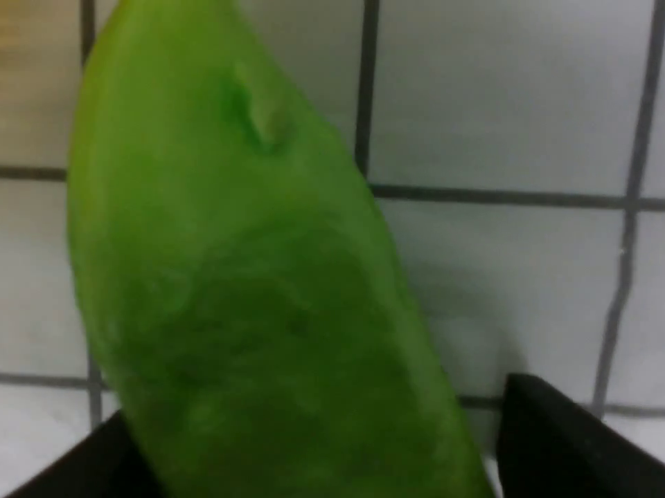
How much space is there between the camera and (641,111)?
11.2 centimetres

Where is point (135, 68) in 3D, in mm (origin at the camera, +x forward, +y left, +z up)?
(75, 24, 22)

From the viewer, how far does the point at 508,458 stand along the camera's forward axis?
11.4 cm

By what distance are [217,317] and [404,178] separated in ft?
0.168

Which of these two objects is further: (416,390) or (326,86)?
(326,86)

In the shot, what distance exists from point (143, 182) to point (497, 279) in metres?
0.070

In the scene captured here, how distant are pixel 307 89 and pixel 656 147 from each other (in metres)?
0.063

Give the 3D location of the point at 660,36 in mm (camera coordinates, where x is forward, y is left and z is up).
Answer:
(110, -56, 36)

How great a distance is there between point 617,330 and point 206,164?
0.086m

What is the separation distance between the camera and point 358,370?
7.8 centimetres

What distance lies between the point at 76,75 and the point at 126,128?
0.141ft

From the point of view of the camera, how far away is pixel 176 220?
0.247ft

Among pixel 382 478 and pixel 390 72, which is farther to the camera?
pixel 390 72

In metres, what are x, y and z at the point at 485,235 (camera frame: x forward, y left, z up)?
(0.116, -0.028, 0.002)

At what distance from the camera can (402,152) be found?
113mm

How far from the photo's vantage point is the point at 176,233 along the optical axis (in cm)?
7.6

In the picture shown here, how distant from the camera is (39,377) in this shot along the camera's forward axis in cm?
12.1

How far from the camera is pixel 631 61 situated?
11.1cm

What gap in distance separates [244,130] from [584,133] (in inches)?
2.63

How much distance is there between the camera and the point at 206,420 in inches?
3.07

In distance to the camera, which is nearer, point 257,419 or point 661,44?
point 257,419
